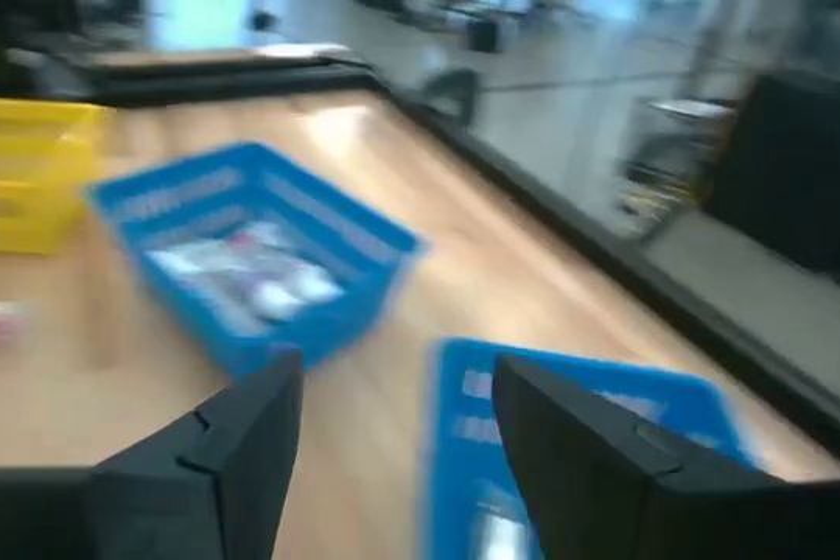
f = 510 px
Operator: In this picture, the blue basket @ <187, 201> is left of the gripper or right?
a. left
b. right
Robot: a. left
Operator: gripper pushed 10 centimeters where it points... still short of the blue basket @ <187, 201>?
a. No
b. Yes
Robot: b. Yes
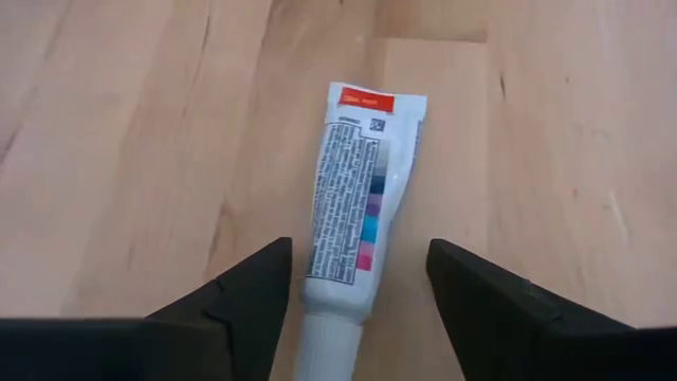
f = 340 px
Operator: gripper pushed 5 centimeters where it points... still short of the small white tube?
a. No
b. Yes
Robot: a. No
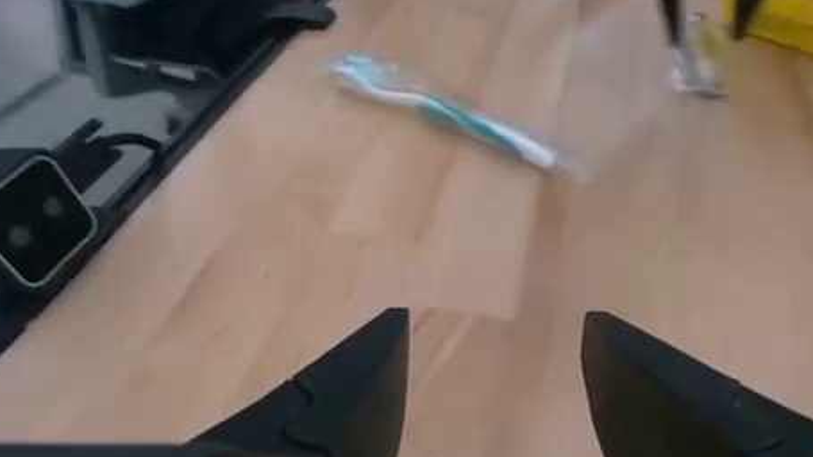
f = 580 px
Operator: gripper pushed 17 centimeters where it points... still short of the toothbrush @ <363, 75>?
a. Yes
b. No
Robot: a. Yes
